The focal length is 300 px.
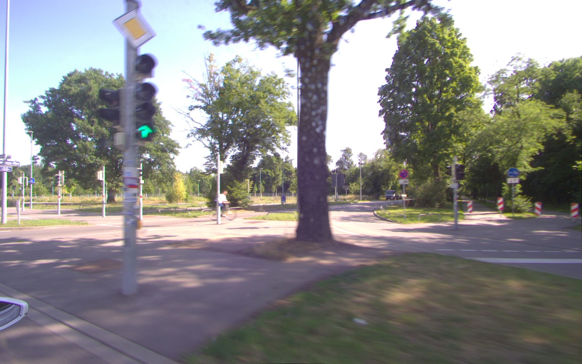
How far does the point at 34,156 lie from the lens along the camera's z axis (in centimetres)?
4199

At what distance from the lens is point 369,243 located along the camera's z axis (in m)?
9.27

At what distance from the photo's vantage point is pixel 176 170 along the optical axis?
2021 inches

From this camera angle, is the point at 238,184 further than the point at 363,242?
Yes

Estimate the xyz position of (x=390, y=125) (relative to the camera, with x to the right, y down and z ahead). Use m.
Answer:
(11.63, -6.98, 34.73)

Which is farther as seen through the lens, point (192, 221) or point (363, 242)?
point (192, 221)

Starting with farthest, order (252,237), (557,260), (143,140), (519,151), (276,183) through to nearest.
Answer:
(276,183) > (519,151) > (252,237) > (557,260) > (143,140)

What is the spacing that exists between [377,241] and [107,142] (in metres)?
45.8

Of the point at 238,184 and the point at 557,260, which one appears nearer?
the point at 557,260

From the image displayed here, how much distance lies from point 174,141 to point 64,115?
14.4 m

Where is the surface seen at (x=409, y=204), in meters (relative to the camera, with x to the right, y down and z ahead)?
(14.18, 1.98, 35.62)

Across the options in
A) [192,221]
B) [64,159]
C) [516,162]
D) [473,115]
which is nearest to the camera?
[192,221]

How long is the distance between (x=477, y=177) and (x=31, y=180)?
69000 millimetres

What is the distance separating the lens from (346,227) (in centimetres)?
1426

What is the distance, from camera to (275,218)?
17803 millimetres

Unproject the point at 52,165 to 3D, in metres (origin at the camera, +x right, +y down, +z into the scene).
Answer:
(-32.39, -2.83, 40.37)

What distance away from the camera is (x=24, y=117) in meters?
44.7

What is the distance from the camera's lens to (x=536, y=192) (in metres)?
42.6

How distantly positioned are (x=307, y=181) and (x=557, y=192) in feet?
138

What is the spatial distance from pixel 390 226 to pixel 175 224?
1139 centimetres

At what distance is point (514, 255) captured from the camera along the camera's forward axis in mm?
7893

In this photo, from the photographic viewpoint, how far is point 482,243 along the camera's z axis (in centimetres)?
1049

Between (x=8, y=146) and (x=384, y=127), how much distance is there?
116 feet
